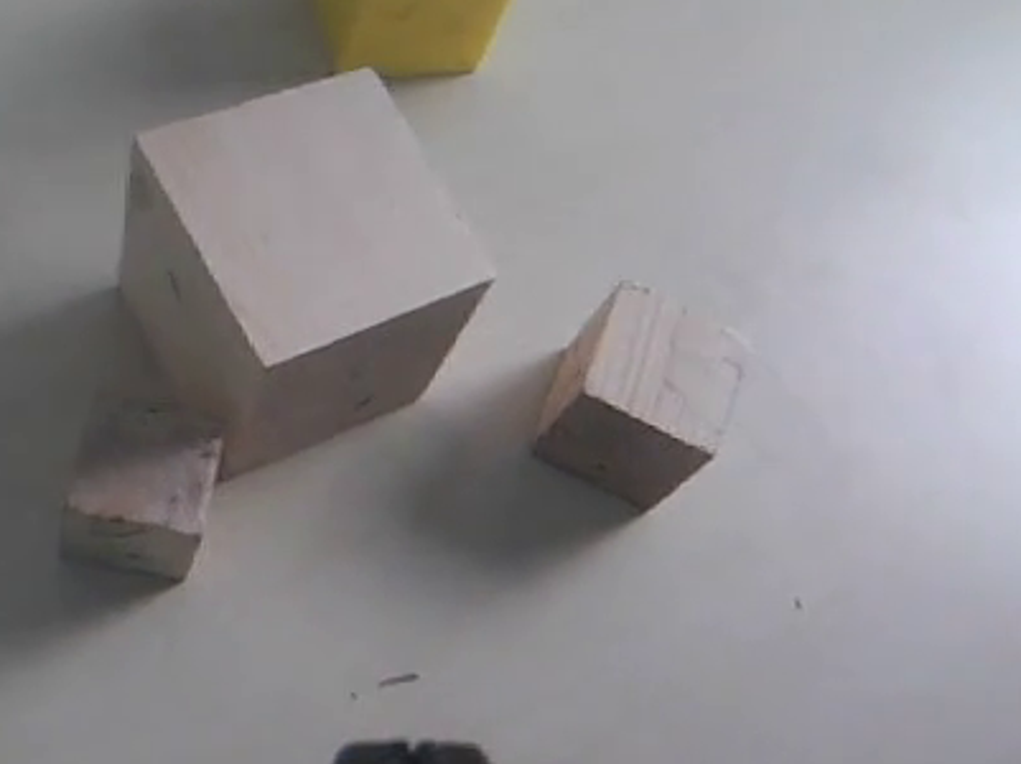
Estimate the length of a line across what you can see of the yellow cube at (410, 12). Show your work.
Actual size ≈ 6.8 cm
Opposite edges: (322, 12), (502, 12)
Apparent size = 502 − 322 = 180 px
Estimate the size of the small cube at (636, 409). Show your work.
Actual size ≈ 6.5 cm
Opposite edges: (598, 485), (686, 312)
Apparent size = √((686 − 598)² + (485 − 312)²) = 194 px
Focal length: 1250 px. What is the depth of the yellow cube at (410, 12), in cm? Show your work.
Depth = focal length × actual size ÷ apparent size = 1250 × 6.8 ÷ 180 = 47.2 cm
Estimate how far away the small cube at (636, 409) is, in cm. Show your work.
Depth = focal length × actual size ÷ apparent size = 1250 × 6.5 ÷ 194 = 41.9 cm
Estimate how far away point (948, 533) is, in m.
0.472
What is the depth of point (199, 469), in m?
0.362
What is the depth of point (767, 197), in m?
0.516
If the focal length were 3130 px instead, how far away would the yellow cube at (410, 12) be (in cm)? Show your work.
Depth = focal length × actual size ÷ apparent size = 3130 × 6.8 ÷ 180 = 118.2 cm
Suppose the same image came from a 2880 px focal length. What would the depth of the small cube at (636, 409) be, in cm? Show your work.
Depth = focal length × actual size ÷ apparent size = 2880 × 6.5 ÷ 194 = 96.5 cm
